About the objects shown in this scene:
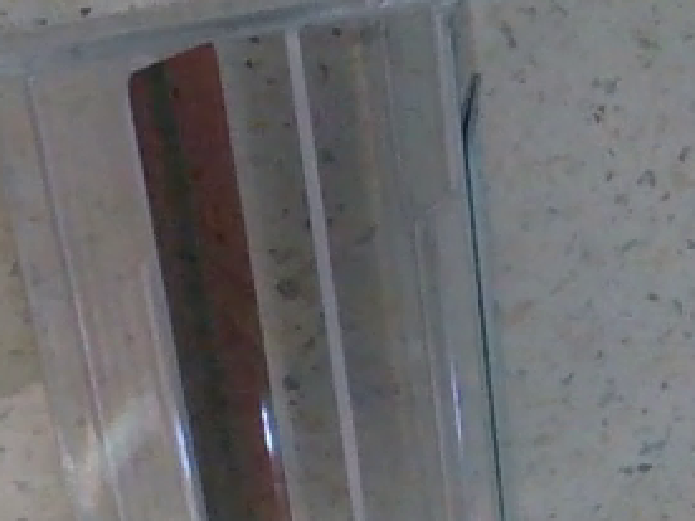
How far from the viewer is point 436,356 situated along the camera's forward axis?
7.28 inches

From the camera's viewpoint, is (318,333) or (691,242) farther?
(691,242)

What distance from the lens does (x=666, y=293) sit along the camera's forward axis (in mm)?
198

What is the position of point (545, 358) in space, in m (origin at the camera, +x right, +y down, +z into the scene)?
(0.036, 0.019, 0.193)

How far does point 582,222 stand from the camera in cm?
18.9

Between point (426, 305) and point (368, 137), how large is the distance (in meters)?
0.033

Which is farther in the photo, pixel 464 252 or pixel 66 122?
pixel 464 252

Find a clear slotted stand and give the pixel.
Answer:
[605,275]

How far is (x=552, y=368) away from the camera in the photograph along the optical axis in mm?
194

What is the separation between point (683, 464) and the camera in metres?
0.209

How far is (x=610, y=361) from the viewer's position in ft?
0.648

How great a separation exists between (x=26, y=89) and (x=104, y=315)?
39 millimetres

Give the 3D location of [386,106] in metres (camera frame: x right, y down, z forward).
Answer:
(0.006, -0.026, 0.171)

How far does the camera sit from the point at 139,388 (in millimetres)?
165

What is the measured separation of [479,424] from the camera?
0.191 m

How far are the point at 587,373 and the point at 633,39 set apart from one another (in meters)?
0.063
